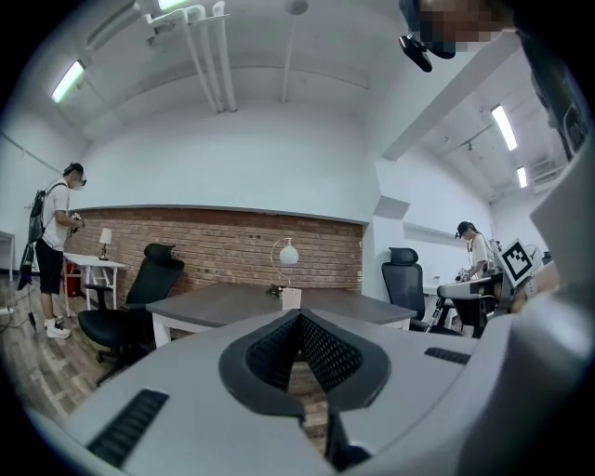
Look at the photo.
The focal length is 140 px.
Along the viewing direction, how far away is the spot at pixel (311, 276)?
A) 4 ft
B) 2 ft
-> A
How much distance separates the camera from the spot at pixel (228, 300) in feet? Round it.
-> 2 ft
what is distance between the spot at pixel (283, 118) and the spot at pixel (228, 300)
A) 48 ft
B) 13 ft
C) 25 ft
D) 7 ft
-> D
